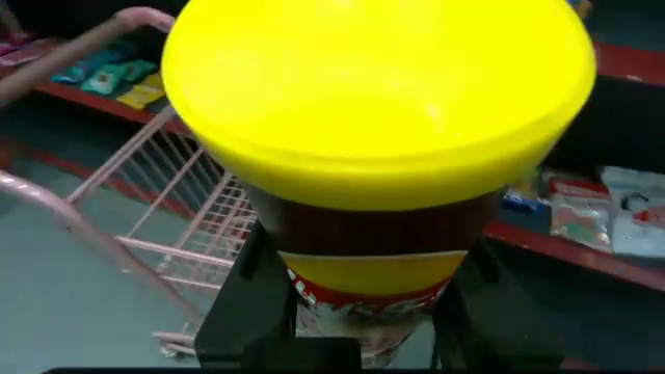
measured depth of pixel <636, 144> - 86 centimeters
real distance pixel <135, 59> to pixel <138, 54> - 4 centimeters
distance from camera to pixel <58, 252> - 123 centimeters
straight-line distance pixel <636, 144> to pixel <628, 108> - 12 centimeters
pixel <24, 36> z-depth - 125 centimeters
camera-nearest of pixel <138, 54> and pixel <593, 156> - pixel <593, 156>
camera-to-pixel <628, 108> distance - 81 centimeters
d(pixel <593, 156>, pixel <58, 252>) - 177 centimeters
